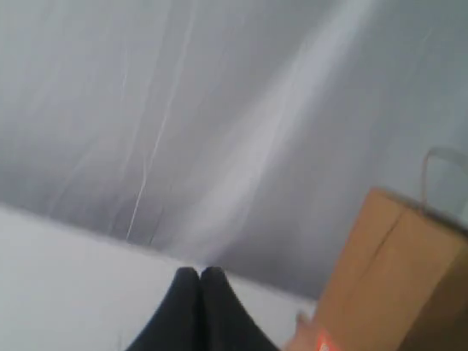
For the fingertips to be even with the bag located at (404, 291), the arm must advance 20 centimetres.
With the gripper as reference, the bag located at (404, 291) sits to the right.
